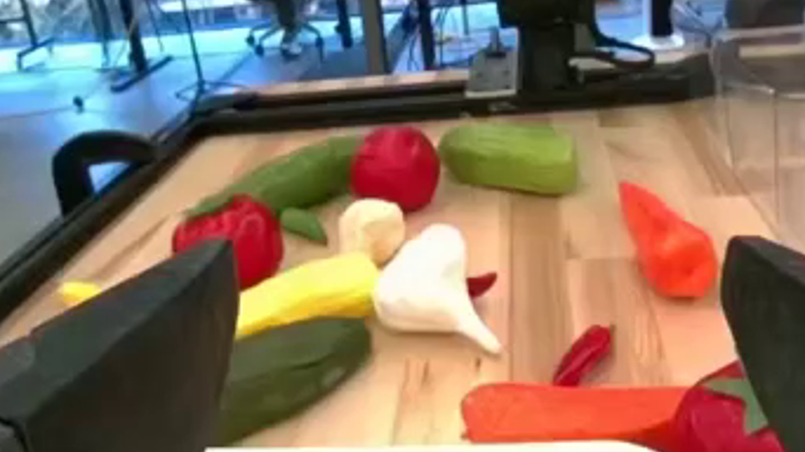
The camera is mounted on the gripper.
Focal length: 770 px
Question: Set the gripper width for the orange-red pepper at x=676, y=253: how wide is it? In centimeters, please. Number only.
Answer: 3.6

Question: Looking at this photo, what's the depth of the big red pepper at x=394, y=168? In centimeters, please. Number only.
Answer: 55.0

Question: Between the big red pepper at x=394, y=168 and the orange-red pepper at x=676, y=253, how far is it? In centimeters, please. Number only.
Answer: 21.0

